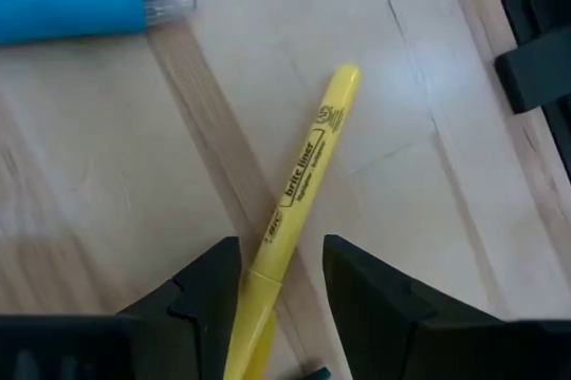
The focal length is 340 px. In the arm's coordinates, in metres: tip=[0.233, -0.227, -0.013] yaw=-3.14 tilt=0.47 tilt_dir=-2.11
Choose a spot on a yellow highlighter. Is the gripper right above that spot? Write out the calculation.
Yellow highlighter: at (304, 173)
Going straight down, the gripper lands at: (282, 252)
Error right in the image: about 0.003 m
Error up in the image: about 0.024 m
Image right, in the arm's axes = (cos(yaw), sin(yaw)) = (cos(-3.14), sin(-3.14)) = (-1.000, -0.002)
Image up, in the arm's axes = (-sin(yaw), cos(yaw)) = (0.002, -1.000)
Move = error right * image right + error up * image up = 0.003 * (-1.000, -0.002) + 0.024 * (0.002, -1.000) = (-0.003, -0.024) m
New position = tip + move = (0.233, -0.227) + (-0.003, -0.024) = (0.230, -0.251) m
Length of the move = sqrt((-0.003)^2 + (-0.024)^2) = 0.024 m
Lined up (within 0.02 m)? 0.024 >= 0.02, so no
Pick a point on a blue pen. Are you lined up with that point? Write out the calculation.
Blue pen: at (36, 16)
Going straight down, the gripper lands at: (282, 252)
Error right in the image: about -0.068 m
Error up in the image: about 0.062 m
Image right, in the arm's axes = (cos(yaw), sin(yaw)) = (cos(-3.14), sin(-3.14)) = (-1.000, -0.002)
Image up, in the arm's axes = (-sin(yaw), cos(yaw)) = (0.002, -1.000)
Move = error right * image right + error up * image up = -0.068 * (-1.000, -0.002) + 0.062 * (0.002, -1.000) = (0.068, -0.062) m
New position = tip + move = (0.233, -0.227) + (0.068, -0.062) = (0.301, -0.289) m
Length of the move = sqrt(0.068^2 + (-0.062)^2) = 0.092 m
Lined up (within 0.02 m)? 0.092 >= 0.02, so no
